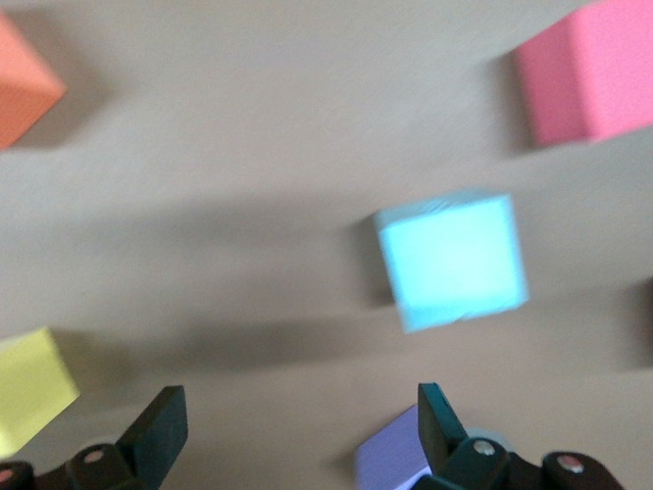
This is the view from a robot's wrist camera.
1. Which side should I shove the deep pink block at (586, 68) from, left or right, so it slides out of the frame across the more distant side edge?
right
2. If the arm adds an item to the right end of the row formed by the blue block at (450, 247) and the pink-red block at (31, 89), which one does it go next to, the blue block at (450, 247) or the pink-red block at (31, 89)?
the blue block
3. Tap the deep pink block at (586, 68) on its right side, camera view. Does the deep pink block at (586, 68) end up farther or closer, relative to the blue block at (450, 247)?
closer
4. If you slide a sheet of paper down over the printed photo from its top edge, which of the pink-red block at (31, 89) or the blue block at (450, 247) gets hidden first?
the pink-red block
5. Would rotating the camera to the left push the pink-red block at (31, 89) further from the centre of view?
no
